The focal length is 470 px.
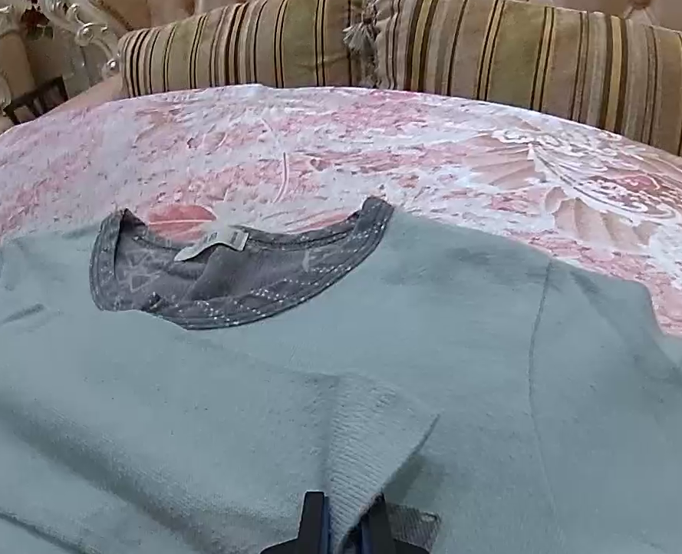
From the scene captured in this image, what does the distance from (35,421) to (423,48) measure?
1.838ft

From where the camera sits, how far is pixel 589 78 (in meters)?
0.454

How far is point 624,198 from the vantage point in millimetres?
224

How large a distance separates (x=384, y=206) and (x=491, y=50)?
414mm

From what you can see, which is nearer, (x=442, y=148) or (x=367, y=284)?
(x=367, y=284)

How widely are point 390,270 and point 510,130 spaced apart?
174 millimetres

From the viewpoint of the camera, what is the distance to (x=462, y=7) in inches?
20.45

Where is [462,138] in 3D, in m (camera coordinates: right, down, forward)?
(0.075, -0.090, 0.286)

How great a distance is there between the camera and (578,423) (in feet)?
0.406

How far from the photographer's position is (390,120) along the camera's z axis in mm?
322

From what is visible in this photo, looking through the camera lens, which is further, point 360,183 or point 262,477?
point 360,183

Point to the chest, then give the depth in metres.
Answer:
(436, 334), 0.158 metres

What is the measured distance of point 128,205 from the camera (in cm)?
28.8

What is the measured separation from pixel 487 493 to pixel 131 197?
0.281 m

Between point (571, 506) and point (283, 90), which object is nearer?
point (571, 506)

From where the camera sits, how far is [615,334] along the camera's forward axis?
142 millimetres

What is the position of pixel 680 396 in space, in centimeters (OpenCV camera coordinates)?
(11.3, 3.3, 12.4)

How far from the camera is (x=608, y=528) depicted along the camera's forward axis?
9.8 centimetres
